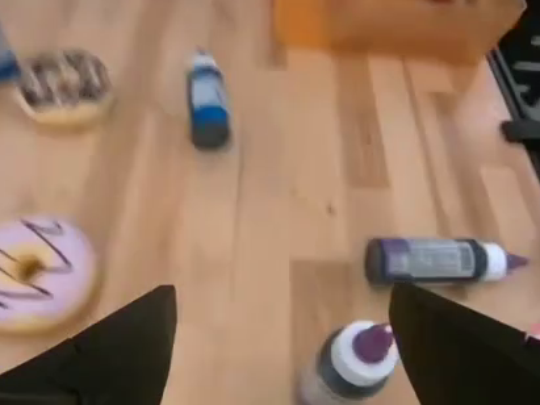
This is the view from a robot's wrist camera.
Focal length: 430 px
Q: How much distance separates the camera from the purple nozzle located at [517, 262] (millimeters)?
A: about 315 mm
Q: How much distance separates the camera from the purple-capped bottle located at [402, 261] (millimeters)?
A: about 294 mm
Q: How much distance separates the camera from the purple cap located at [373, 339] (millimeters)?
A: about 186 mm
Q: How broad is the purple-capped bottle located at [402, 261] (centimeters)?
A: about 3.0 cm
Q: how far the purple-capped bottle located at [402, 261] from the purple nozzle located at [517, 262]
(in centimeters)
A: about 9.6 cm
